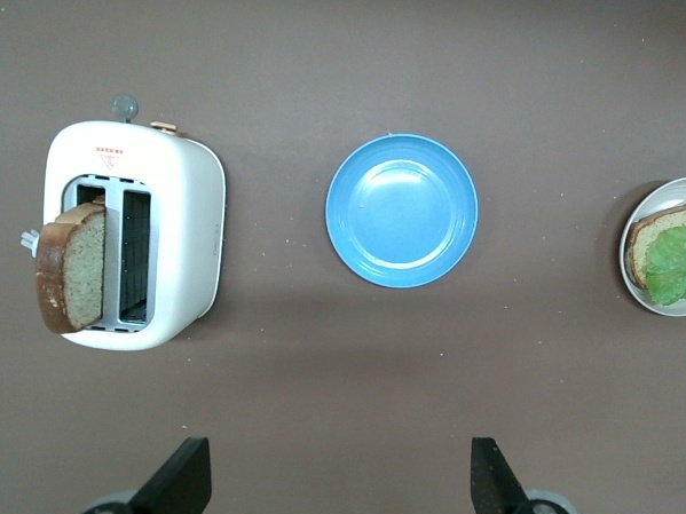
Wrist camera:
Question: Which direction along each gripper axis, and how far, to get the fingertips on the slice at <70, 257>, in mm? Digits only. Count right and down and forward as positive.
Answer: (-237, -63, 204)

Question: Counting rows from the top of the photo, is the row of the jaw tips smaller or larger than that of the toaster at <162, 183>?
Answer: larger

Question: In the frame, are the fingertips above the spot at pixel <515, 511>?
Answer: yep

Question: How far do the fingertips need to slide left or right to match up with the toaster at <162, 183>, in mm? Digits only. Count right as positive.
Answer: -187

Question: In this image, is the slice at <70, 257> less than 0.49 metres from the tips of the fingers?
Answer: yep

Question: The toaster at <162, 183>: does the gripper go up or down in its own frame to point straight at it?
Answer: up

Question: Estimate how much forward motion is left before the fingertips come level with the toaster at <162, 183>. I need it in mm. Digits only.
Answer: 263

